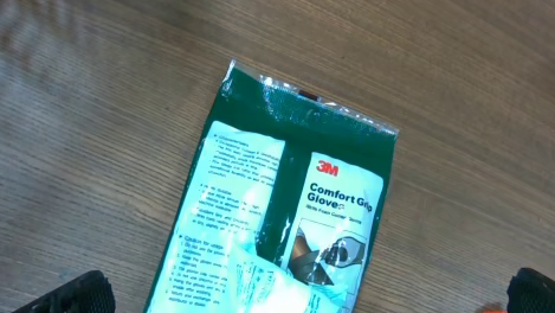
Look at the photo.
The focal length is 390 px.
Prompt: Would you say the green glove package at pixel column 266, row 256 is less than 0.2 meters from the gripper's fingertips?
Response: yes

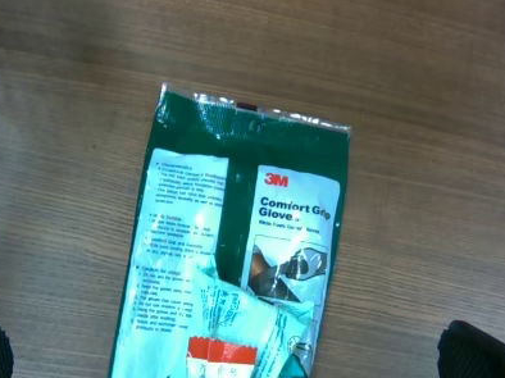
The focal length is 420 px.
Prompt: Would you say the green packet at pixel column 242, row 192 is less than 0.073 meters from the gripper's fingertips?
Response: no

